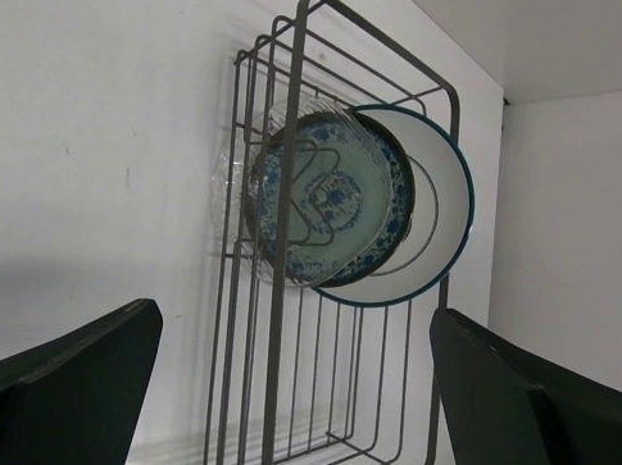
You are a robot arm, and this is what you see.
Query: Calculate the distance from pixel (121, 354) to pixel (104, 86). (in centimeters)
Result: Best guess: 29 centimeters.
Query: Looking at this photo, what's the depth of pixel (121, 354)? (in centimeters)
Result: It's about 12 centimeters away.
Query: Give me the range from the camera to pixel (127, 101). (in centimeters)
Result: 37 centimeters.
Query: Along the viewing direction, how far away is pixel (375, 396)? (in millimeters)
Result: Estimated at 621 millimeters.
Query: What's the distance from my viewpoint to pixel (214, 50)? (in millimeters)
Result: Around 432 millimeters.
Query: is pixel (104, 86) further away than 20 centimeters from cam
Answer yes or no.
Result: Yes
